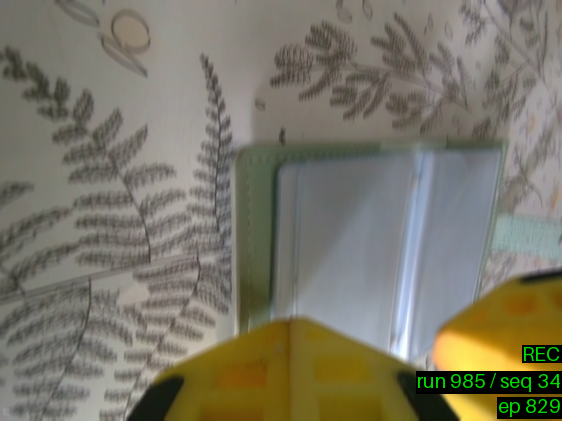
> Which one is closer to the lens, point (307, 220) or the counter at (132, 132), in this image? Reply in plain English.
The nearer one is the counter at (132, 132).
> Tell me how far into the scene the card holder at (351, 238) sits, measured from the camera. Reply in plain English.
The camera is 11.3 centimeters from the card holder at (351, 238).
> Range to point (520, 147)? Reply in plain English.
Roughly 19.9 centimeters.
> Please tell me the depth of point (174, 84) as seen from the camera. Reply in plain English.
About 7.6 centimeters from the camera.
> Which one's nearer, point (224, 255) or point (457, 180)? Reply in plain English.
point (224, 255)
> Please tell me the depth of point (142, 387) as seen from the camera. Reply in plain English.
Its depth is about 8.8 centimeters.
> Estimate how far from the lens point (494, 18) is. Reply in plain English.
That's 15.1 centimeters.
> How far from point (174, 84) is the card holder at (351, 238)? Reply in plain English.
Just about 7.1 centimeters.
